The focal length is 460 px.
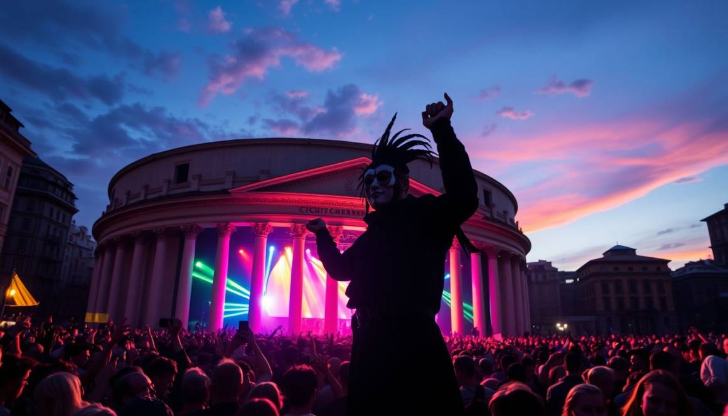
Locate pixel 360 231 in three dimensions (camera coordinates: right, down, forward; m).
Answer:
(-0.24, 1.63, 32.09)

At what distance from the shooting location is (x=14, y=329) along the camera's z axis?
12.0m

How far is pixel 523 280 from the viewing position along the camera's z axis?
4628 cm

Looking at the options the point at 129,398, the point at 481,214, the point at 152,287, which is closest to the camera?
the point at 129,398

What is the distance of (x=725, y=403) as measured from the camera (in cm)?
552

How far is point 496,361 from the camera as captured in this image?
37.7ft

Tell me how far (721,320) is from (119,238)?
75.3 m

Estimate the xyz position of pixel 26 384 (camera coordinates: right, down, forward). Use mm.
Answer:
(-3722, 1949, 5047)

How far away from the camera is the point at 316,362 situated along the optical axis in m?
6.32

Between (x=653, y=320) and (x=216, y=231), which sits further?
(x=653, y=320)

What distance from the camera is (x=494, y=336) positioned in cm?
3247

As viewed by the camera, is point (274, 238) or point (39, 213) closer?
point (274, 238)

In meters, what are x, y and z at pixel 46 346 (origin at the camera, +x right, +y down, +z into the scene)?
(-6.01, 2.63, 8.69)

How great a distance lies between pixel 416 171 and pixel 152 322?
74.0 feet

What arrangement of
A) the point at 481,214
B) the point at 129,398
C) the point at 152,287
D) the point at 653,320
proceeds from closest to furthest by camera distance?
the point at 129,398 → the point at 152,287 → the point at 481,214 → the point at 653,320

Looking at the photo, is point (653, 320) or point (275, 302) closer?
point (275, 302)

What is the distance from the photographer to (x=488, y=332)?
122ft

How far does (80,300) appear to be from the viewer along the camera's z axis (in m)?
69.8

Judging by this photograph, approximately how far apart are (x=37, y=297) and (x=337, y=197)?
52263mm

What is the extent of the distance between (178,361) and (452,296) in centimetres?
2755

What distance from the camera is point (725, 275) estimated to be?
74875 millimetres

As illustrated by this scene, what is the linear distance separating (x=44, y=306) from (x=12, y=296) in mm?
58163

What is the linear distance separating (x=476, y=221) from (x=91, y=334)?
1166 inches
